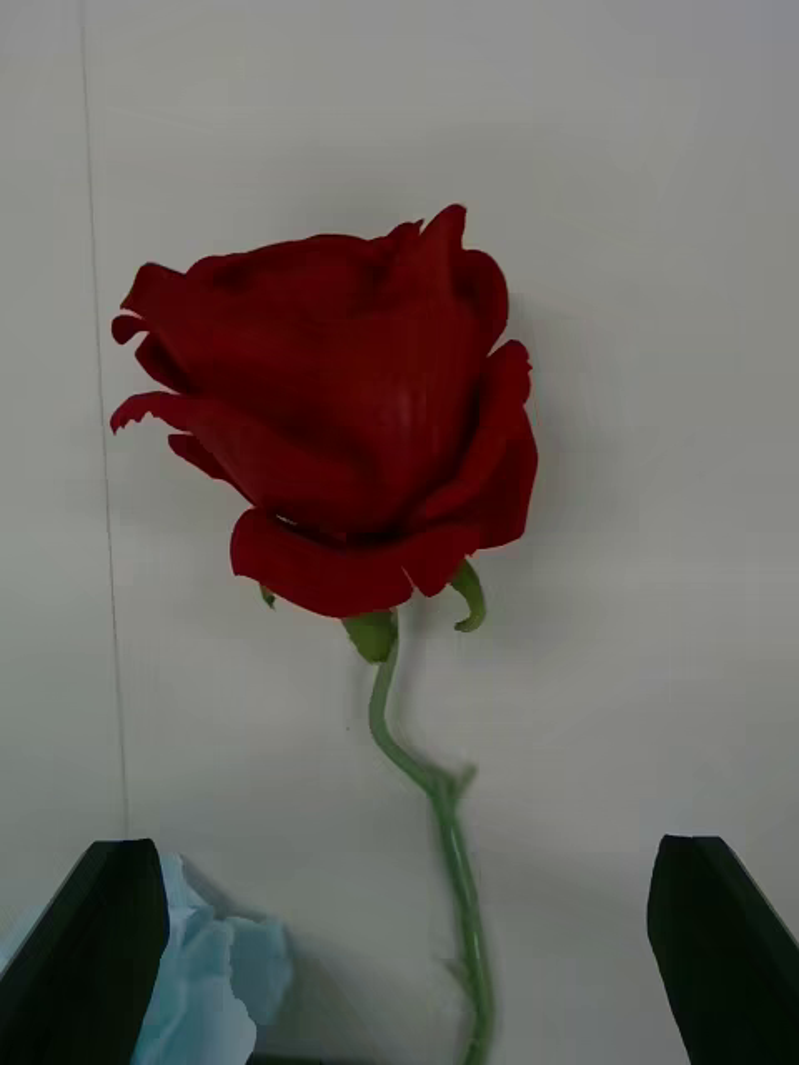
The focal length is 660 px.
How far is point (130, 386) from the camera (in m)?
0.18
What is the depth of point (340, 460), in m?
0.12
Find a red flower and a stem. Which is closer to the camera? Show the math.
Red flower: at (365, 426), depth ≈ 11.5 cm
Stem: at (445, 792), depth ≈ 18.3 cm
Compare the depths: 11.5 < 18.3
Answer: red flower
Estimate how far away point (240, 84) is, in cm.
16.7
